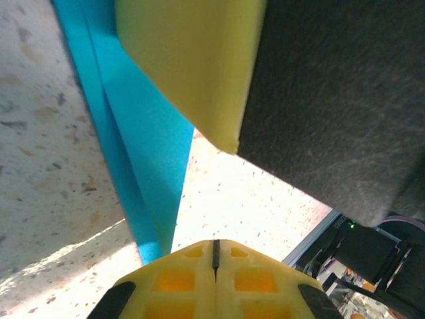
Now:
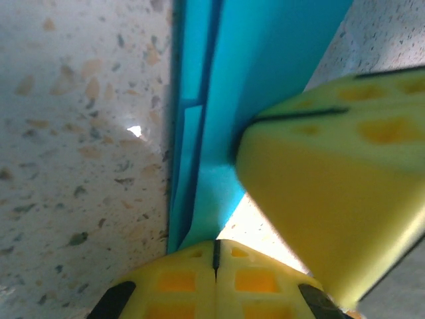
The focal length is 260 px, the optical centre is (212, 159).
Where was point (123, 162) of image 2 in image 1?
[4, 102]
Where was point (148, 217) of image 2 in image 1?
[60, 167]
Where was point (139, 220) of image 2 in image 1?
[50, 170]
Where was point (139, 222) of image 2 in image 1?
[50, 172]
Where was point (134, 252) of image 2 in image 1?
[55, 205]
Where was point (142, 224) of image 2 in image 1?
[55, 174]
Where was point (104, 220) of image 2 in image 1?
[2, 167]
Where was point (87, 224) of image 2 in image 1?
out of view
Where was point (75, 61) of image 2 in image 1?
out of view
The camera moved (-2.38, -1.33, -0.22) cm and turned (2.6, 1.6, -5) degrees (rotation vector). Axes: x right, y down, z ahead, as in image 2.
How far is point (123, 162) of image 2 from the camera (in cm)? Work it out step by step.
Same point in image 1: (4, 102)
Lens distortion: small
Without the rotation = (4, 102) rotated by (-2.6, -1.6, 5) degrees = (0, 95)
Shift in x = 0 − 123 = -123 px
Pixels from centre = 0 − 212 = -212 px
Depth = (focal length × move right − pixels from centre × move ahead) ÷ shift = (260 × (-2.38) − (-212) × (-0.22)) ÷ (-123) = (-618.8 − 46.64) ÷ (-123) = -665.44 ÷ (-123) = 5.4 cm
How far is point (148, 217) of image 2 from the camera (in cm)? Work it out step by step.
Same point in image 1: (60, 167)
Lens distortion: small
Without the rotation = (60, 167) rotated by (-2.6, -1.6, 5) degrees = (49, 165)
Shift in x = 49 − 148 = -99 px
Pixels from centre = 49 − 212 = -163 px
Depth = (focal length × move right − pixels from centre × move ahead) ÷ shift = (260 × (-2.38) − (-163) × (-0.22)) ÷ (-99) = (-618.8 − 35.86) ÷ (-99) = -654.66 ÷ (-99) = 6.6 cm
